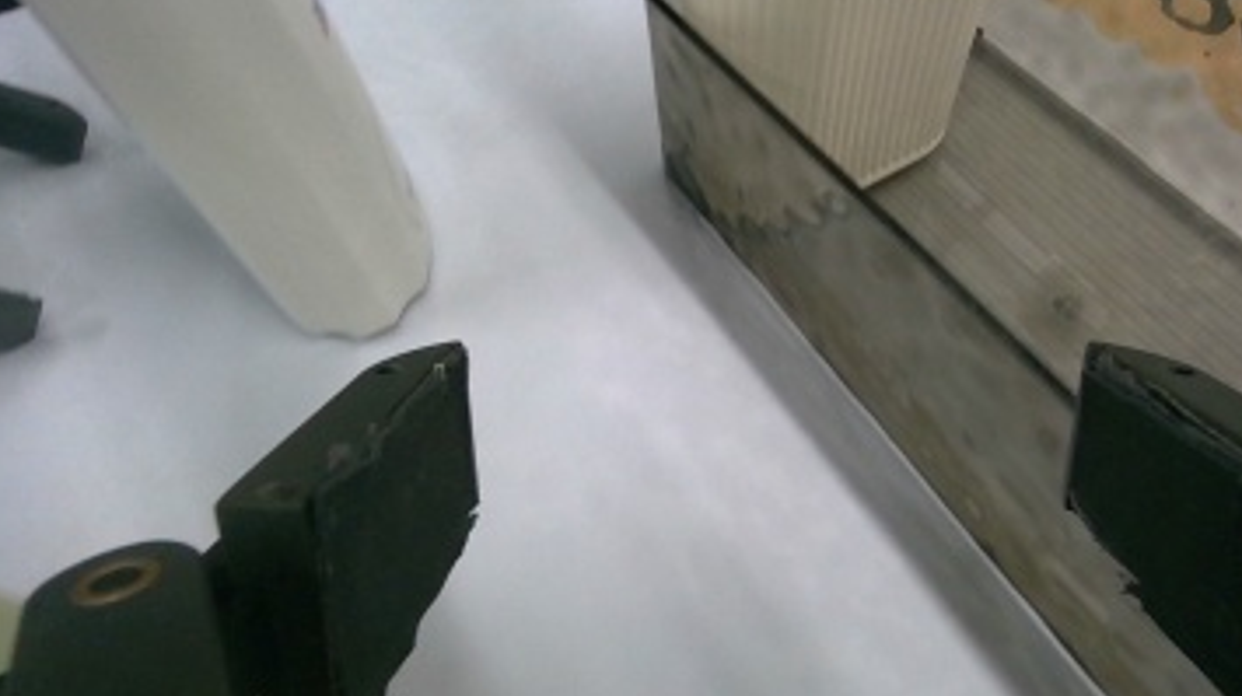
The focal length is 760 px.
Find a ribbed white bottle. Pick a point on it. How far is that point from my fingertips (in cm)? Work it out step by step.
Where the fingertips would meet: pixel (765, 382), depth: about 11.2 cm
Ribbed white bottle: pixel (173, 1), depth: about 15.2 cm
Ahead = object depth - fingertip depth = 15.2 - 11.2 = 4.0 cm
Right of the fingertips: about -11.6 cm
Down from the fingertips: about -7.5 cm
Total distance = sqrt(ahead^2 + right^2 + down^2) = sqrt(4.0^2 + (-11.6)^2 + (-7.5)^2) = 14.4 cm
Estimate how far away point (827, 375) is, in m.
0.23
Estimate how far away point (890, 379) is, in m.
0.20
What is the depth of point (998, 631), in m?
0.19
